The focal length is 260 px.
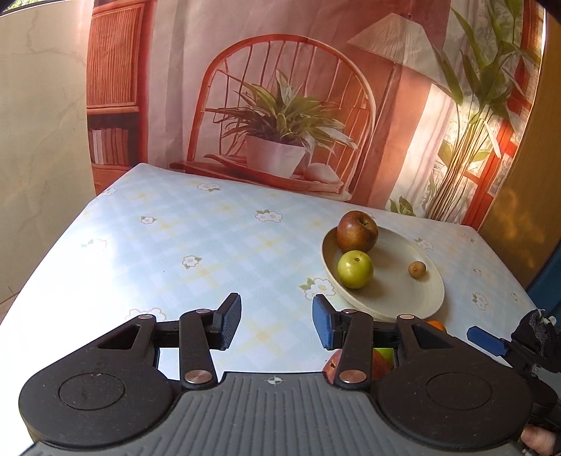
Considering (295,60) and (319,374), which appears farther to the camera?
(295,60)

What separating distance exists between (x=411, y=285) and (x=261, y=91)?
1.541ft

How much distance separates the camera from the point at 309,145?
22.39 inches

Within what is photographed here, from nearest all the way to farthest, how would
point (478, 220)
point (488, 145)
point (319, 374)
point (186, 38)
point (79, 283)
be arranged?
point (319, 374) → point (79, 283) → point (186, 38) → point (488, 145) → point (478, 220)

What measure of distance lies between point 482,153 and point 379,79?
381 mm

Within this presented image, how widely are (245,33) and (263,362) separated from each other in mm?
569

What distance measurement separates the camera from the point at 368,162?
0.594 metres

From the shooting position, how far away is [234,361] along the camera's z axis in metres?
0.223

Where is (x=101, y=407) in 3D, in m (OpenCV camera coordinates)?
(-0.040, 0.039, 0.041)

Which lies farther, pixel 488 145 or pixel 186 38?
pixel 488 145

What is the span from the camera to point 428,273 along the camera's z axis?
0.357 meters

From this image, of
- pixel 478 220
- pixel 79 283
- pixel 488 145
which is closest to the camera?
pixel 79 283

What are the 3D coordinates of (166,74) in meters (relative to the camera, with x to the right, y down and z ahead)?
(-0.242, -0.361, 0.465)

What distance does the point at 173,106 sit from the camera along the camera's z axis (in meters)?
0.517

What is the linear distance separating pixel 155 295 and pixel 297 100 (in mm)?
467

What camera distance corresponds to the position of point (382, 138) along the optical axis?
55.5 centimetres

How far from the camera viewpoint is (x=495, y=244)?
650mm

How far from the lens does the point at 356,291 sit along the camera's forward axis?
0.320 meters

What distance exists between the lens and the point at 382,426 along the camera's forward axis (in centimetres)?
4.1

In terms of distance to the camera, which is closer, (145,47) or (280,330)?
(280,330)

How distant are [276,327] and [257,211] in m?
0.221

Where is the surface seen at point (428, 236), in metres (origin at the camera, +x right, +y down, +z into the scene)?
(0.323, 0.000, 0.487)

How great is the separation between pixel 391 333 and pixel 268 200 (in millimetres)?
402
